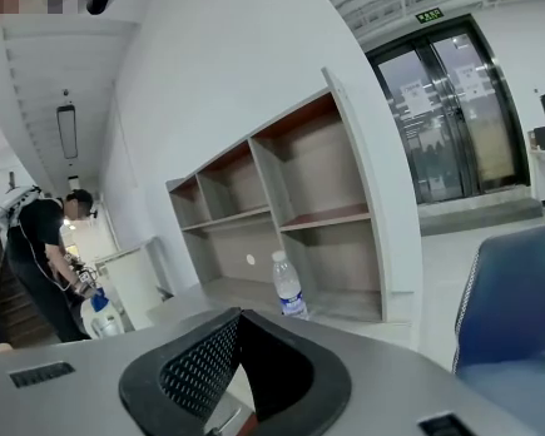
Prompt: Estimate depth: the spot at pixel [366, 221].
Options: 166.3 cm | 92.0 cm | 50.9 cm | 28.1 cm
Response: 50.9 cm

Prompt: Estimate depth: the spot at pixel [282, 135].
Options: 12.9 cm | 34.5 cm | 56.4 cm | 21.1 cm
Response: 56.4 cm

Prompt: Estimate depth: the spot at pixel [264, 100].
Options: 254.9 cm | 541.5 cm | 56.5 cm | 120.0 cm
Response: 56.5 cm

